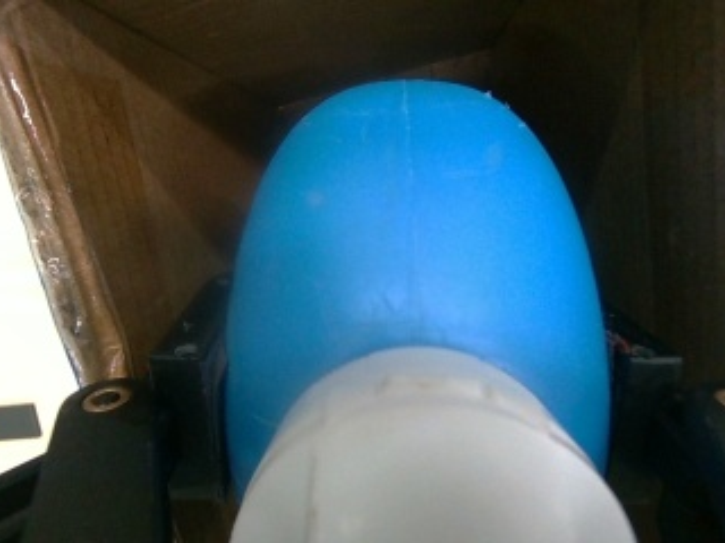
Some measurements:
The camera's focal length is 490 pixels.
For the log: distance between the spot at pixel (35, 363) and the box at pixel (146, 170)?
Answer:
0.249 meters
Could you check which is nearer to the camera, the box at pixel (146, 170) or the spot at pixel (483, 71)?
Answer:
the box at pixel (146, 170)
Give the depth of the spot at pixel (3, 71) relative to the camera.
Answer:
0.062 meters
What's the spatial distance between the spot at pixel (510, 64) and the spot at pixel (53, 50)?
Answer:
0.144 meters
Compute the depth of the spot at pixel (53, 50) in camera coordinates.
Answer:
0.071 meters
